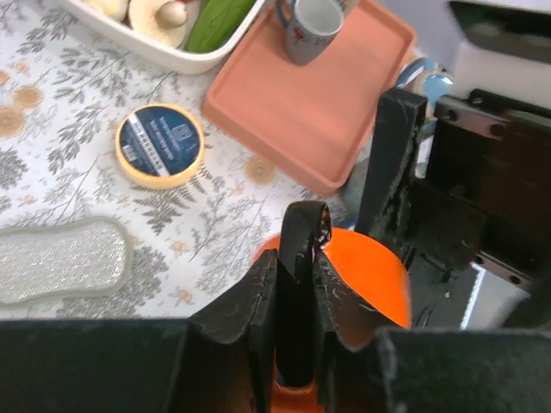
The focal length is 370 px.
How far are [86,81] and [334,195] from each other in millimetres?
369

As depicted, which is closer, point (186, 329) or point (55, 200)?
point (186, 329)

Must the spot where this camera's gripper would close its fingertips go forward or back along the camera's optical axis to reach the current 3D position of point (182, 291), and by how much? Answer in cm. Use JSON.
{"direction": "forward", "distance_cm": 31.7}

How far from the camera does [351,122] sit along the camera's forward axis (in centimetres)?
57.2

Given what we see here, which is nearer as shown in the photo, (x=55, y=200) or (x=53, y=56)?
(x=55, y=200)

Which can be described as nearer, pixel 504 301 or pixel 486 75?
pixel 486 75

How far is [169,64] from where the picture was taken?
0.484 m

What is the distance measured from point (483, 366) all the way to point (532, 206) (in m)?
0.150

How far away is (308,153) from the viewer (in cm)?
54.0

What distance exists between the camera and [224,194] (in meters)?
0.509

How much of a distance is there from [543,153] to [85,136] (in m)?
0.490

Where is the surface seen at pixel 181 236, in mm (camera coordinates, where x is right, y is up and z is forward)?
(-120, -38, 482)

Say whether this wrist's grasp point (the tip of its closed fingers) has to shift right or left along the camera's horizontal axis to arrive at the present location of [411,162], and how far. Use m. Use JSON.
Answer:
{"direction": "right", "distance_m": 0.056}

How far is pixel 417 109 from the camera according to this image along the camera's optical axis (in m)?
0.155

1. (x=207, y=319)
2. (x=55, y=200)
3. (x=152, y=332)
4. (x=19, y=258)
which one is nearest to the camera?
(x=152, y=332)

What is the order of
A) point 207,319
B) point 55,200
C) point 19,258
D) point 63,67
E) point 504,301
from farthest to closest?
point 504,301, point 63,67, point 55,200, point 19,258, point 207,319

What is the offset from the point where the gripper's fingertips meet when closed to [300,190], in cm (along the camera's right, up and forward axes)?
(3.0, 4.3, 39.1)

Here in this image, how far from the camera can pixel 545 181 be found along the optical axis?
14.1cm

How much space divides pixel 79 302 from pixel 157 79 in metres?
0.305

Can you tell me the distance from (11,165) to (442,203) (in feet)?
1.570

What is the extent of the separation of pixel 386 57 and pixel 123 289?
54.0 cm

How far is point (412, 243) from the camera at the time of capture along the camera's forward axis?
0.212 metres

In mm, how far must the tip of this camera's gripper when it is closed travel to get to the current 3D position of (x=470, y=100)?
105

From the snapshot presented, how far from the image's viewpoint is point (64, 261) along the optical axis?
1.395 ft

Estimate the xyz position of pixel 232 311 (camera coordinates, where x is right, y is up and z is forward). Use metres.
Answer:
(-0.009, -0.024, 0.084)

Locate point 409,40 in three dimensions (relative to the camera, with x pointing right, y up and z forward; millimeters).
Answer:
(233, 290, 629)

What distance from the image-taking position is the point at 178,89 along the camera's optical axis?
20.80 inches
